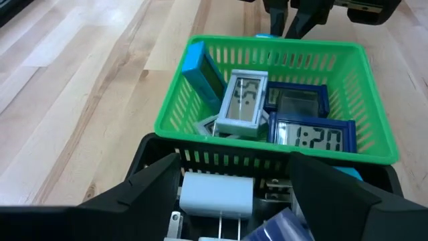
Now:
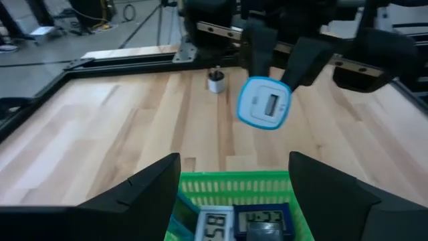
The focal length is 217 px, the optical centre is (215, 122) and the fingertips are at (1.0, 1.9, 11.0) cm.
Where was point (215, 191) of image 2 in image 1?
[246, 62]
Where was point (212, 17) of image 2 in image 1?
out of view
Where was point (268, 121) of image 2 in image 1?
out of view
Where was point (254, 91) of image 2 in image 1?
out of view
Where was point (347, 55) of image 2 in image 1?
out of view
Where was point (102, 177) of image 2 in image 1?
[113, 61]
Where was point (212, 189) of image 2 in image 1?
[243, 60]
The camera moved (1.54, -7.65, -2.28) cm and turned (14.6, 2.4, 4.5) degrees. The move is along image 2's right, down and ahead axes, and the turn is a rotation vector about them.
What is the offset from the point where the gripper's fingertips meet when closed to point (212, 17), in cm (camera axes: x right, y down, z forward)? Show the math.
In image 1: out of view, so can't triangulate
Estimated depth ≈ 20.1 cm
Right of the camera = (x − centre x) × depth / focal length = (212 − 215) × 20.1 / 217 = -0.3 cm
Down from the camera = (y − centre y) × depth / focal length = (17 − 122) × 20.1 / 217 = -9.7 cm
From the fingertips = (right, down, depth) − fingertips = (-0.3, -9.7, 20.1) − (1.0, 1.9, 11.0) = (-1.3, -11.6, 9.1) cm
Between the fingers? no
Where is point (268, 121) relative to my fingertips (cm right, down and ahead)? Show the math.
In image 1: out of view, so can't triangulate
Estimated depth ≈ 12.1 cm
Right of the camera = (x − centre x) × depth / focal length = (268 − 215) × 12.1 / 217 = 3.0 cm
Down from the camera = (y − centre y) × depth / focal length = (121 − 122) × 12.1 / 217 = -0.1 cm
From the fingertips = (right, down, depth) − fingertips = (3.0, -0.1, 12.1) − (1.0, 1.9, 11.0) = (2.0, -2.0, 1.1) cm
Between the fingers? no
